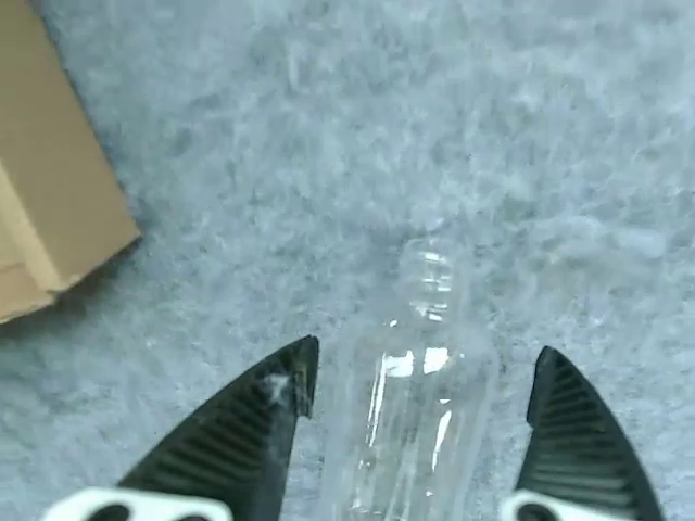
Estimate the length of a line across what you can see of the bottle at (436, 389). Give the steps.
Physical size ≈ 5.0 cm
Edges: (339, 370), (491, 401)
Apparent size = √((491 - 339)² + (401 - 370)²) = 155 px
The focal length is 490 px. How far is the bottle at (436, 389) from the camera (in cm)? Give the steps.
Depth = focal length × physical size / apparent size = 490 × 5.0 / 155 = 15.8 cm
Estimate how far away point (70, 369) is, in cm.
15.7
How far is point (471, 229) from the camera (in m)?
0.136
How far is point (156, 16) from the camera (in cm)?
12.1
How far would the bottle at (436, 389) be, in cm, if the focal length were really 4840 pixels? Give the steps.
Depth = focal length × physical size / apparent size = 4840 × 5.0 / 155 = 156.1 cm
